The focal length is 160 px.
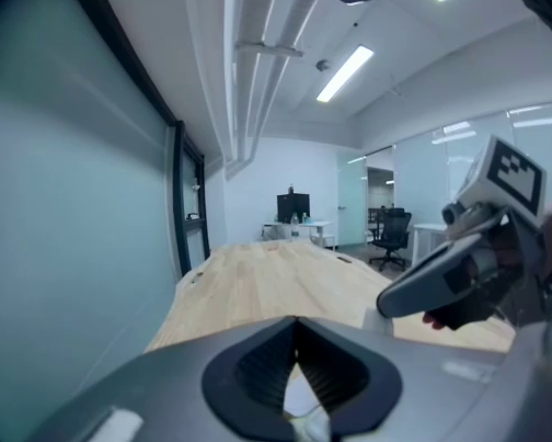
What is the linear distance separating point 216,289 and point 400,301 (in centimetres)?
55.1

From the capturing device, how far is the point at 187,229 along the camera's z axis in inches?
65.26

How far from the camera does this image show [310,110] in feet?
11.849

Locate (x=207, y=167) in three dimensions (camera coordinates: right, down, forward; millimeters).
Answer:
(-939, -740, 2186)

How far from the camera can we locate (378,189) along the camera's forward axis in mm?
4000

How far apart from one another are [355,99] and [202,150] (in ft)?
11.426

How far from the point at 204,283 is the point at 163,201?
92.6 cm

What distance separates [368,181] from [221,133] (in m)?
3.759

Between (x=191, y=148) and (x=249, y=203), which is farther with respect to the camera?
(x=249, y=203)

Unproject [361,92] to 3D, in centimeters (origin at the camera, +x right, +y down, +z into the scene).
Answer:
(175.0, -282.5, 282.9)

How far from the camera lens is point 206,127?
4.662 ft

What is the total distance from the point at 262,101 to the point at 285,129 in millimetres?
2284

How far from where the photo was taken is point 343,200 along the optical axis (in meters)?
3.865

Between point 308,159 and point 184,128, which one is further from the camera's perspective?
point 308,159

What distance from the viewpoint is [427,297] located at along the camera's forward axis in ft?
0.281

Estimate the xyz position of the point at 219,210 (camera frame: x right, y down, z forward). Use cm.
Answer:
(-77.5, -15.7, 224.8)

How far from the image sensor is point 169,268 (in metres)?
1.154

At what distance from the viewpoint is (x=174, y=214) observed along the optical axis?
1.252 m

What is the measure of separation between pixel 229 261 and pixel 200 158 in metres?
1.729

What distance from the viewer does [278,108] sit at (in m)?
3.452

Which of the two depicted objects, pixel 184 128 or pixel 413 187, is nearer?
pixel 184 128

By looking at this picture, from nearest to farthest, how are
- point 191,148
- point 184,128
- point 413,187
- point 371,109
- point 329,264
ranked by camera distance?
point 329,264 < point 184,128 < point 191,148 < point 413,187 < point 371,109

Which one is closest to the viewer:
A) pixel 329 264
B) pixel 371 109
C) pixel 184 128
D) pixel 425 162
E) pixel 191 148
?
pixel 329 264
